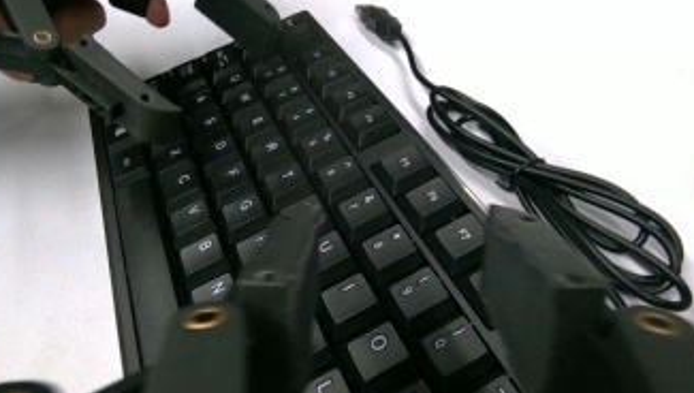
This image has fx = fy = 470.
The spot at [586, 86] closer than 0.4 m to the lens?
yes
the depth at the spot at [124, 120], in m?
0.180 m
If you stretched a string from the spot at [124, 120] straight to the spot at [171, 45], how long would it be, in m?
0.132 m
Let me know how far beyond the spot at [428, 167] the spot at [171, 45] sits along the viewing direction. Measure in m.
0.125 m
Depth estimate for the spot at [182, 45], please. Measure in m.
0.291 m
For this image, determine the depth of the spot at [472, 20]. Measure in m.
0.261 m
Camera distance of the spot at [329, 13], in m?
0.292 m
